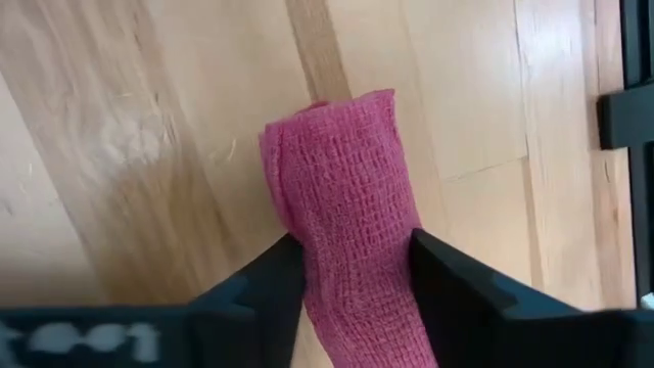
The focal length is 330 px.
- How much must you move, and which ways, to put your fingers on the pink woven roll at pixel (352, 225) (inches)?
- Your fingertips get to the pink woven roll at pixel (352, 225) if you move the hand 0.2 inches left, 0.6 inches up and 0.6 inches back.
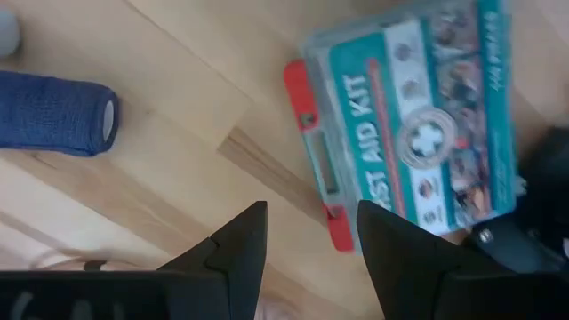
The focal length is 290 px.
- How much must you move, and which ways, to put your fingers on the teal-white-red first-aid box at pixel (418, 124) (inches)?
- Your fingertips get to the teal-white-red first-aid box at pixel (418, 124) if you move the hand 2.4 inches right, 0.7 inches up and 2.3 inches forward.
